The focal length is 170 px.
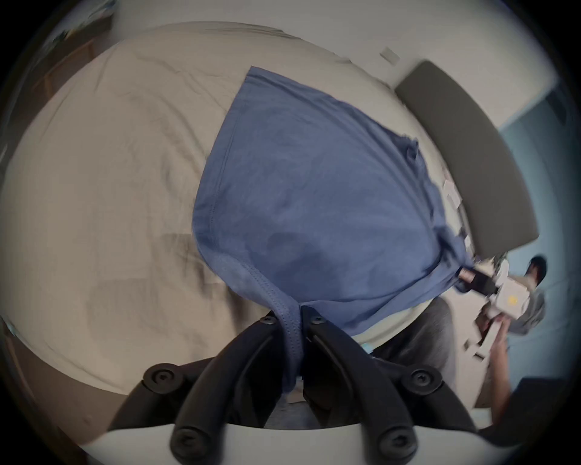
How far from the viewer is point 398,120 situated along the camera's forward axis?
0.568 meters

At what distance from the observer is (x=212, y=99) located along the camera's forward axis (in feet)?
0.647

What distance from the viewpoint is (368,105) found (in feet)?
1.471

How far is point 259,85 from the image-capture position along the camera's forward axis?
24.3 cm

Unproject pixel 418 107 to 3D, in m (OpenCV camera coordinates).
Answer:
(0.979, -0.964, 0.834)

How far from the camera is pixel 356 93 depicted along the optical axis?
45.3 cm

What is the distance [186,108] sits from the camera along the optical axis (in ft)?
0.575

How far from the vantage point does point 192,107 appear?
18.0cm

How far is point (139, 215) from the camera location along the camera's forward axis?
0.138m

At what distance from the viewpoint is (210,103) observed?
193mm
